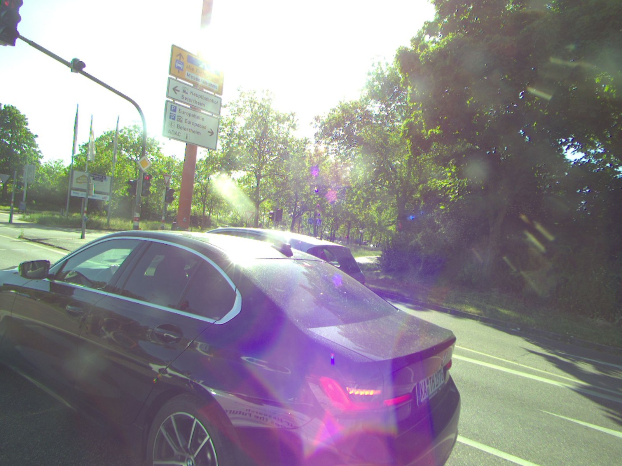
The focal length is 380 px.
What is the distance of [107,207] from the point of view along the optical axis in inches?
2824

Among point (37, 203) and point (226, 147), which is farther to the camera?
point (37, 203)

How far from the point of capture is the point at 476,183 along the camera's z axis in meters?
14.2

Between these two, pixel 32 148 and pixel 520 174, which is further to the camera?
pixel 32 148

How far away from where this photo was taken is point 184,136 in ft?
42.9

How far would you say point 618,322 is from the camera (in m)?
10.3

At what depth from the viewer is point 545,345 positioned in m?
8.22

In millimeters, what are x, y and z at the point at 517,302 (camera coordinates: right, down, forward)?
(6638, 2157, 12126)

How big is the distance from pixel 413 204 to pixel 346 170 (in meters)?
6.79

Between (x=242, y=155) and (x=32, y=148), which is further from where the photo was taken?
(x=32, y=148)

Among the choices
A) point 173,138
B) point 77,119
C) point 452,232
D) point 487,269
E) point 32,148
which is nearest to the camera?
point 173,138

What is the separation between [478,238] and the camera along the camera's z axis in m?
16.7

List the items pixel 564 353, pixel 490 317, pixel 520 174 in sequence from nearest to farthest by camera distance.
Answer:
pixel 564 353 → pixel 490 317 → pixel 520 174

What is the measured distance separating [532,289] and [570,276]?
44.7 inches

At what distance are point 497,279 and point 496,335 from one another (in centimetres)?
583

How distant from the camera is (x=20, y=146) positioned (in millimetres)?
54592

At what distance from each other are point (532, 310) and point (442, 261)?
4.37m

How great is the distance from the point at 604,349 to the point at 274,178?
2807cm

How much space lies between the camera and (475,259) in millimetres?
15772

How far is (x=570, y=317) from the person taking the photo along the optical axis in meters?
10.9

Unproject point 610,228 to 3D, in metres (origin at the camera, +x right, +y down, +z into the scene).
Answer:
(11.49, -0.18, 14.45)

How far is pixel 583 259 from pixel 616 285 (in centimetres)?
167

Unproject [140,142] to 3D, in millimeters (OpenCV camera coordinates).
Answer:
(-17115, -8714, 39228)
